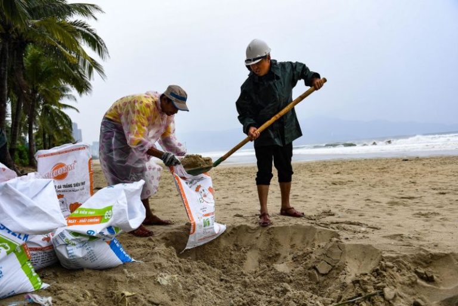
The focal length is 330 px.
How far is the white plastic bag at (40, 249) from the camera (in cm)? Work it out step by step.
Edge pixels: (38, 234), (45, 267)
Physical size ≈ 18.5 cm
Size in the image = √((45 - 38)² + (267 - 234)²) = 34 px
Depth = focal length · physical size / size in the image = 330 · 18.5 / 34 = 179.6 cm
